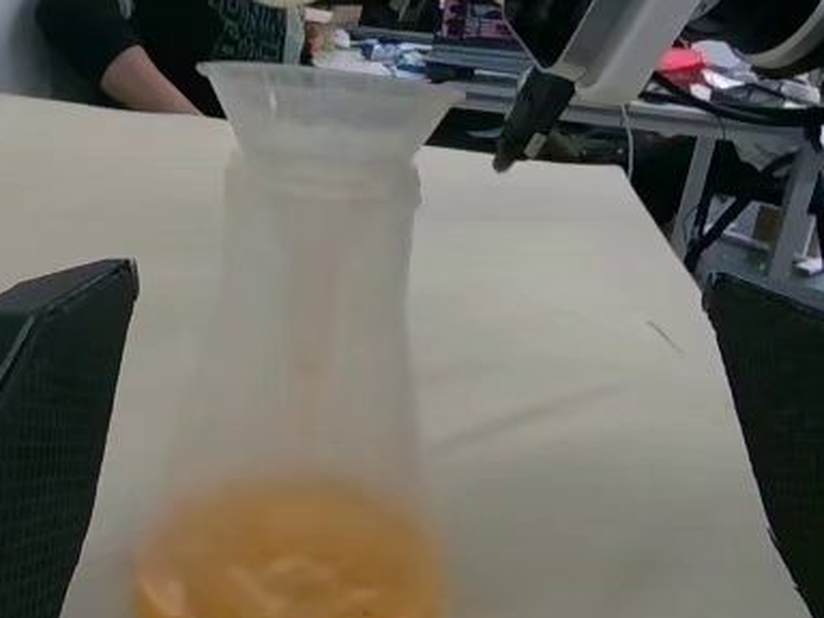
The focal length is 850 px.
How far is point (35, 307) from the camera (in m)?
0.077
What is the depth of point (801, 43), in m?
0.343
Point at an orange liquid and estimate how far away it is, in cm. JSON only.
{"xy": [284, 586], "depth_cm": 23.5}
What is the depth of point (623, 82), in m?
0.222
